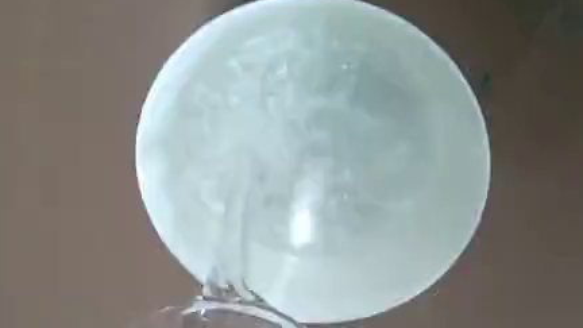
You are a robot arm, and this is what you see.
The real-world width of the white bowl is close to 116 mm.
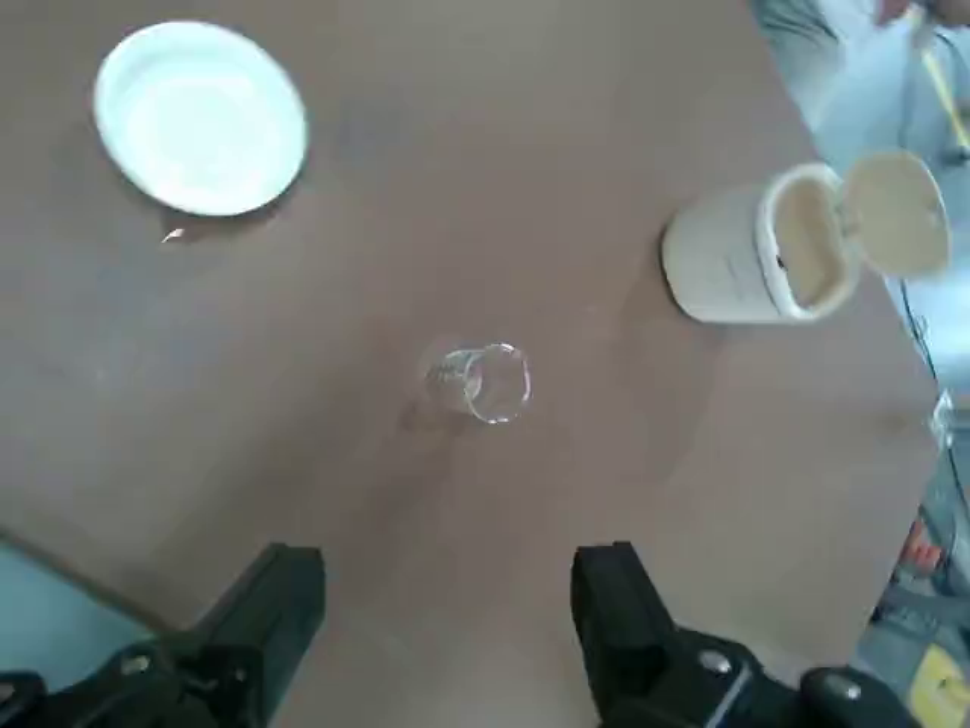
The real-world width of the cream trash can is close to 132 mm.
